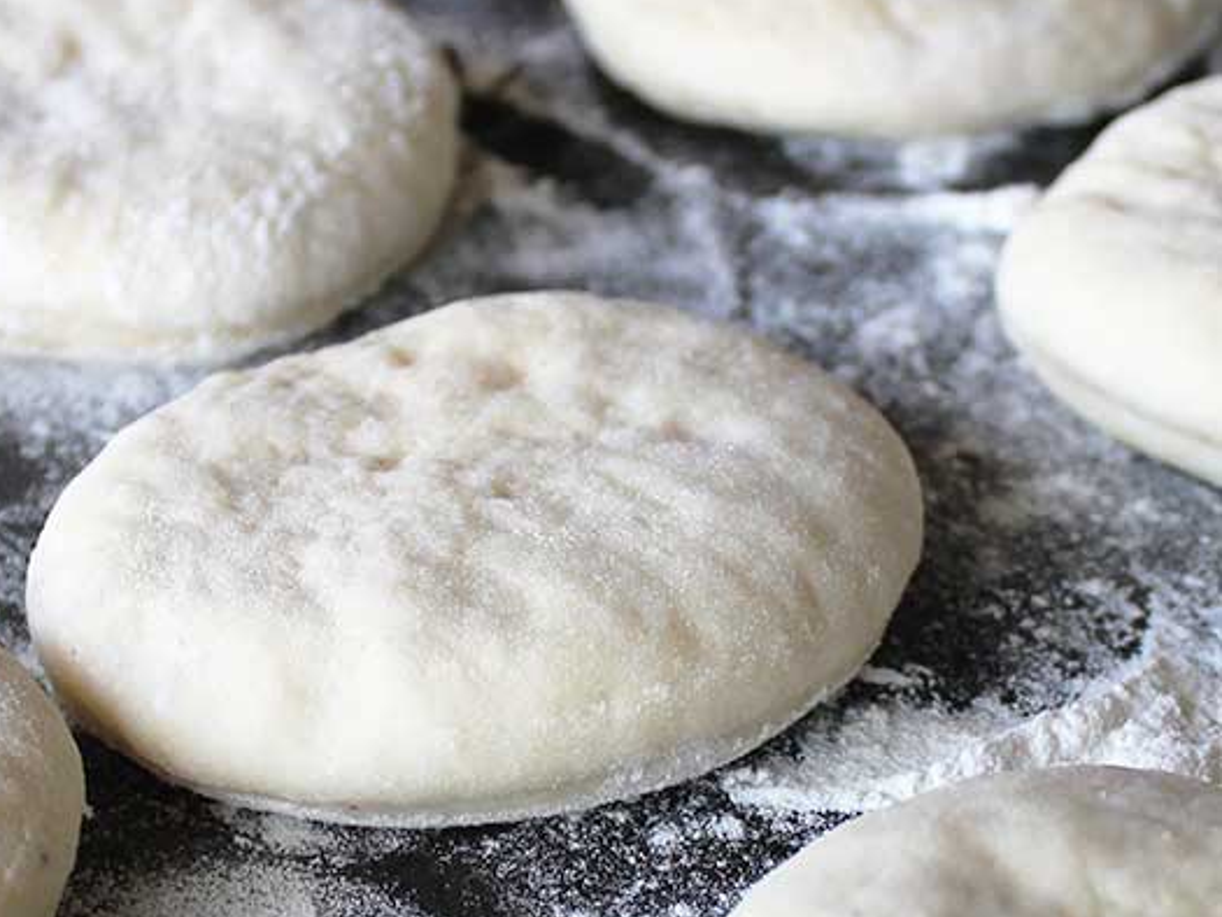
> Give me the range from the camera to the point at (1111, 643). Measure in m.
0.376
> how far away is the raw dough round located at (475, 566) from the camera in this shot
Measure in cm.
35.2
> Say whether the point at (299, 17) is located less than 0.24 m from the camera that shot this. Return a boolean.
False
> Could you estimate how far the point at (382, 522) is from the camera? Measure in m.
0.358
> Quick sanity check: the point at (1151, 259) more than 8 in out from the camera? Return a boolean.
True
